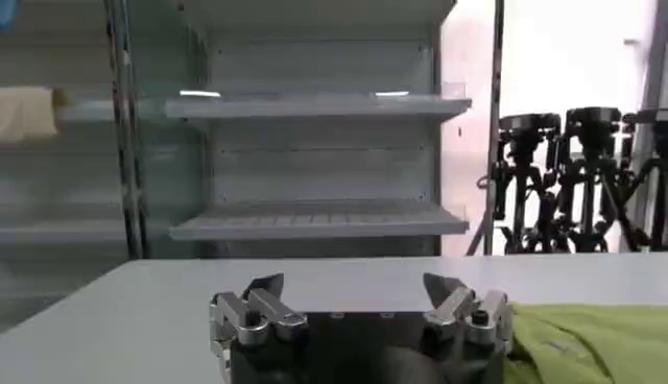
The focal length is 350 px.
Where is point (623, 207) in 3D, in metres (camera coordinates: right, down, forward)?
(1.051, 0.039, 1.244)

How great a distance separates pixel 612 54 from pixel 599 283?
168.8 centimetres

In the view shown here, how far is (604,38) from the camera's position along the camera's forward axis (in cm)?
158.8

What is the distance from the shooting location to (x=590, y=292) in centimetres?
41.5

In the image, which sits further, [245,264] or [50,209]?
[50,209]

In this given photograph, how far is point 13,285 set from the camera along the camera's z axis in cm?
139.6

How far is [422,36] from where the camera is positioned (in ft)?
4.466

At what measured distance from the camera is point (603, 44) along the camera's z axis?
1.591m

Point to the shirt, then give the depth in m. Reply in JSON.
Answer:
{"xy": [589, 340], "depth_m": 0.311}

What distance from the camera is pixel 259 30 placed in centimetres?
131.7

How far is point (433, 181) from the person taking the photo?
54.50 inches

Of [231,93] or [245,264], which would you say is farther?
[231,93]

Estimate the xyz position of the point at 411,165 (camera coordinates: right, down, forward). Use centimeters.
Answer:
(30.7, -12.4, 138.2)

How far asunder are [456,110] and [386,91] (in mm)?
440

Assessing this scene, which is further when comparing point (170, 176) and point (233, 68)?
point (233, 68)

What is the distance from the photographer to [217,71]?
135.5 cm

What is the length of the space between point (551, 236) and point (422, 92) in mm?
713

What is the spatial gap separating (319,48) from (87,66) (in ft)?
2.994
